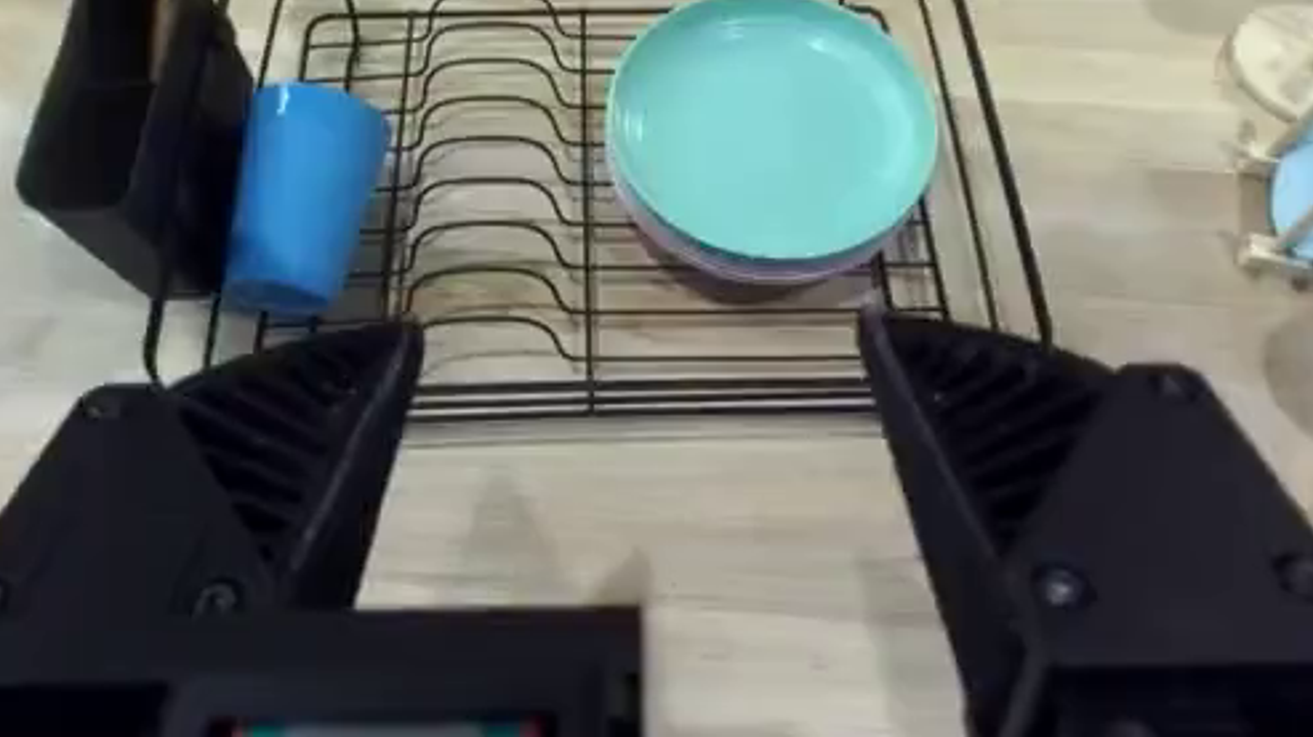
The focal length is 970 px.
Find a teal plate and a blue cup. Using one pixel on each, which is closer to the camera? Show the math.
Teal plate: at (771, 134), depth ~ 53.3 cm
Blue cup: at (315, 139), depth ~ 48.3 cm
Depths: 48.3 < 53.3
Closer to the camera: blue cup
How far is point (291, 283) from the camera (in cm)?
46.4
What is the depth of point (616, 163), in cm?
50.3
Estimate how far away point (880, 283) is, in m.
0.542
